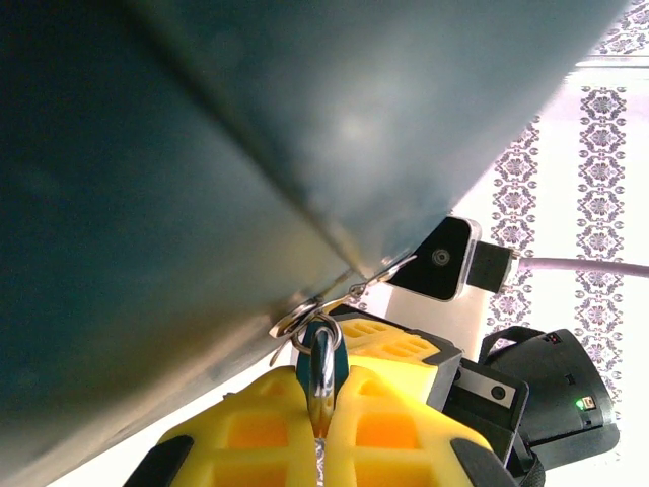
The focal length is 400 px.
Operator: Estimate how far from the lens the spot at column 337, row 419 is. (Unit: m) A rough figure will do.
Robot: Approximately 0.07 metres.
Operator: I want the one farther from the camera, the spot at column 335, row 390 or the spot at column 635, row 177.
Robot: The spot at column 635, row 177.
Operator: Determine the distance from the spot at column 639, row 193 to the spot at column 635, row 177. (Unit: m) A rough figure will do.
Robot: Approximately 0.03 metres.
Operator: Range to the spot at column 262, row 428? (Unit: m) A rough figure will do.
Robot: Approximately 0.07 metres.
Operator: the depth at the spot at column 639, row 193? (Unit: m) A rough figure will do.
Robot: Approximately 0.65 metres.
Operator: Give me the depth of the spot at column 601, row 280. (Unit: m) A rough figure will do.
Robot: Approximately 0.64 metres.
